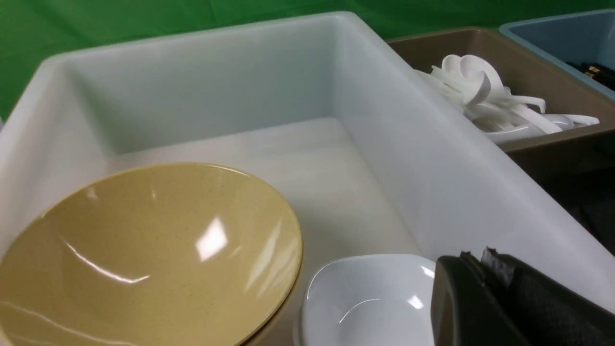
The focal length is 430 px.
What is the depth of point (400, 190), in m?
0.472
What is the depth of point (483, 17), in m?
0.671
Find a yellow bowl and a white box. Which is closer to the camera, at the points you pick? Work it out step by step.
Yellow bowl: pixel (154, 263), depth ~ 40.5 cm
White box: pixel (287, 99), depth ~ 63.9 cm
Comparison: 40.5 < 63.9
Closer to the camera: yellow bowl
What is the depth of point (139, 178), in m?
0.410
